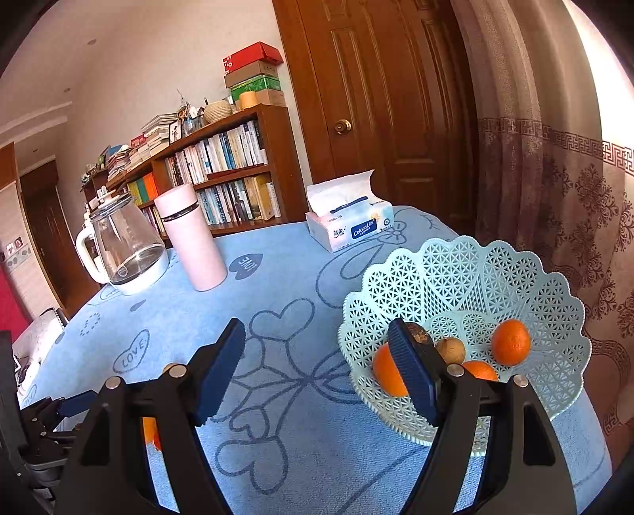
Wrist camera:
The distance between the lens and point (x=409, y=291) is 24 centimetres.
In camera coordinates, point (x=285, y=321) has a depth of 27 centimetres.
Checking point (x=168, y=226) against point (x=231, y=92), the farther from the camera turns out to be point (x=231, y=92).
The depth of point (x=319, y=230) is 39 centimetres.
The distance between the camera and point (x=321, y=284) comes out to 31 centimetres.
Straight-line distance, point (x=409, y=291) to point (x=382, y=163): 93 centimetres.
